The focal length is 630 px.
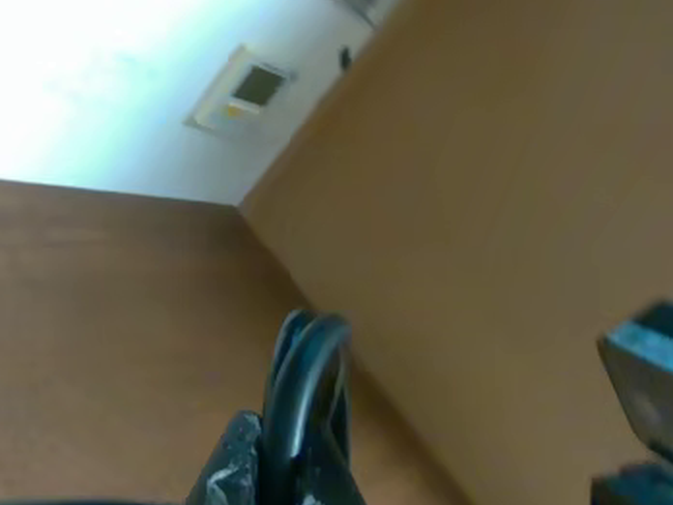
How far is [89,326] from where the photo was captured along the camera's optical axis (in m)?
0.617

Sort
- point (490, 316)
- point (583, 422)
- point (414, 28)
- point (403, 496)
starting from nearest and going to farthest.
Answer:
point (403, 496)
point (583, 422)
point (490, 316)
point (414, 28)

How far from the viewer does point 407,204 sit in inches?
37.15

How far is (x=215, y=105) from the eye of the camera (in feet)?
2.717

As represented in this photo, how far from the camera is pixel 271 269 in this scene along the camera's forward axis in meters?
0.993

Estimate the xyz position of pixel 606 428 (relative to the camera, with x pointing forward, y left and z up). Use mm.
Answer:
(814, -334, -218)

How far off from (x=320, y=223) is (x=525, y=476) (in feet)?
1.522

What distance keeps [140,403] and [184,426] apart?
5.0cm

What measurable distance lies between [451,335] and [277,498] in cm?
85.1

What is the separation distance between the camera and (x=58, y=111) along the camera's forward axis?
665 mm

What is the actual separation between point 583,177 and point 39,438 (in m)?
0.699

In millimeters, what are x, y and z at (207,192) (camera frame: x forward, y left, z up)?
(982, 205, 95)

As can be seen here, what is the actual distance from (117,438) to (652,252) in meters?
0.651

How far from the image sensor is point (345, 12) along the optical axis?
34.42 inches

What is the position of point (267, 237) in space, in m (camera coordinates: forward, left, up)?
(1.050, 0.117, 0.027)

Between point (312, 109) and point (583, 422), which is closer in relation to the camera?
point (583, 422)

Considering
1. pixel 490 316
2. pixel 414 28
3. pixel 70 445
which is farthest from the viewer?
pixel 414 28

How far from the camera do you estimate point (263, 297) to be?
0.909 m

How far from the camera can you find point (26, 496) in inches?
17.53

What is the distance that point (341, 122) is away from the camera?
996 millimetres

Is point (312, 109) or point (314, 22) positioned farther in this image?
point (312, 109)

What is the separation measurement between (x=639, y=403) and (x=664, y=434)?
11mm

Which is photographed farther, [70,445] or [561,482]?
[561,482]
